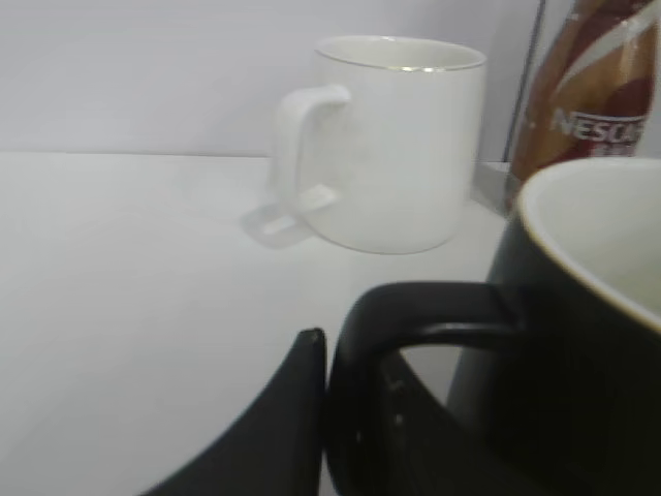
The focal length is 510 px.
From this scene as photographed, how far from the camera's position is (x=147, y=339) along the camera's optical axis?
183 millimetres

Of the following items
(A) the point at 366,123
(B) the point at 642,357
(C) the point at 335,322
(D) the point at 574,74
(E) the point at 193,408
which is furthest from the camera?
(D) the point at 574,74

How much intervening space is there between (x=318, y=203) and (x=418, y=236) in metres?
0.051

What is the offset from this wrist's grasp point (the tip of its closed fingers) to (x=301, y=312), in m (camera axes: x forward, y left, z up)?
(0.081, 0.014, 0.003)

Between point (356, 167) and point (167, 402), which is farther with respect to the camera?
point (356, 167)

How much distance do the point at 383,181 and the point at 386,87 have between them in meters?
0.041

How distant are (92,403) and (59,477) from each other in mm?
25

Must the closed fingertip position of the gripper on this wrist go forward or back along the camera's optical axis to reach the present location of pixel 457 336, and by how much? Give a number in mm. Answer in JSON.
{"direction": "back", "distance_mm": 35}

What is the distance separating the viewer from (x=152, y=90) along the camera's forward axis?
0.322m

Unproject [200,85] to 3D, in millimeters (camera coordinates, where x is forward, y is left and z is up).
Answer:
(324, 83, 92)

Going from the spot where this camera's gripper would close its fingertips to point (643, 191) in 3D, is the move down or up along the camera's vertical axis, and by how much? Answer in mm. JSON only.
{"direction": "up", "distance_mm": 44}

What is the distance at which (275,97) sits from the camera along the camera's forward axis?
1.091ft

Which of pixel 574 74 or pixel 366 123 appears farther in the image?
pixel 574 74

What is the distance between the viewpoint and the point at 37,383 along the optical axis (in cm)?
16.2

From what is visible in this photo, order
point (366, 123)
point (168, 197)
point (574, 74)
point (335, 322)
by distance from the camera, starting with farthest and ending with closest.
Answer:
1. point (168, 197)
2. point (574, 74)
3. point (366, 123)
4. point (335, 322)

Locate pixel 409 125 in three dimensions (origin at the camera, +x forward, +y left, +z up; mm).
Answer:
(216, -33, 45)

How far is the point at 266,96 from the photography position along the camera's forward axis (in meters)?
0.332

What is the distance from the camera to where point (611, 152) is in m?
0.246

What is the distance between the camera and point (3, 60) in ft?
0.997

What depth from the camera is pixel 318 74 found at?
227 millimetres

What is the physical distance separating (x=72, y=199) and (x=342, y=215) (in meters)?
0.149

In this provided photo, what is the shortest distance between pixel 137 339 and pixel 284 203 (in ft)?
0.267

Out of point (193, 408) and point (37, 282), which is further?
point (37, 282)

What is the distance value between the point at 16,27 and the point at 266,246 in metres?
0.204

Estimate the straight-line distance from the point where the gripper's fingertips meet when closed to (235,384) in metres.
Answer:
0.059

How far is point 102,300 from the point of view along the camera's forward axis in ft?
0.659

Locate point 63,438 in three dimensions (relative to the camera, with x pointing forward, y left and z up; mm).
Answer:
(146, 76, -59)
